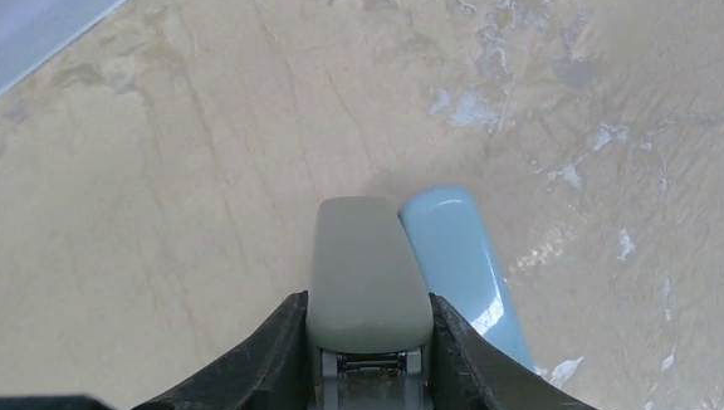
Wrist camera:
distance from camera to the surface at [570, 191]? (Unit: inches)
9.4 in.
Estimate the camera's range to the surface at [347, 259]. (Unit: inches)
5.5 in.
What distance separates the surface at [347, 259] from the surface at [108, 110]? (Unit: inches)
7.1 in.
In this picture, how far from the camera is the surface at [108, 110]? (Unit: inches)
10.4 in.
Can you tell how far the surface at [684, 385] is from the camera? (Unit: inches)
8.6 in.
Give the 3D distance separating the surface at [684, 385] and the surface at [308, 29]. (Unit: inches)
9.0 in.
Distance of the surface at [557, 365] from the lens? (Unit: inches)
8.8 in.
